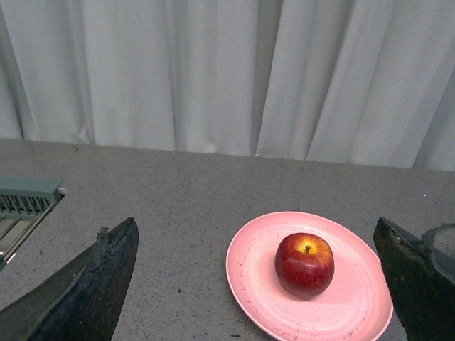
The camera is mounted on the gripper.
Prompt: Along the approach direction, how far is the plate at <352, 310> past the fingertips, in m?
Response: 0.151 m or so.

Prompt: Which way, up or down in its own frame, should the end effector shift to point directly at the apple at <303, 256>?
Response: Move the gripper down.

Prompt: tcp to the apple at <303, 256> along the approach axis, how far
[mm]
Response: About 178 mm.

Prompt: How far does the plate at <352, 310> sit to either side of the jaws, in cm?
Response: I'd say 15.5 cm to the right.

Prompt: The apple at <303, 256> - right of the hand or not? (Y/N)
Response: Y.

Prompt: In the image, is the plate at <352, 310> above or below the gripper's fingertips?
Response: In the image, the plate at <352, 310> is below the gripper's fingertips.

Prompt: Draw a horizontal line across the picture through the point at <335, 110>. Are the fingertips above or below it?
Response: The fingertips appear below the point at <335, 110> in the picture.

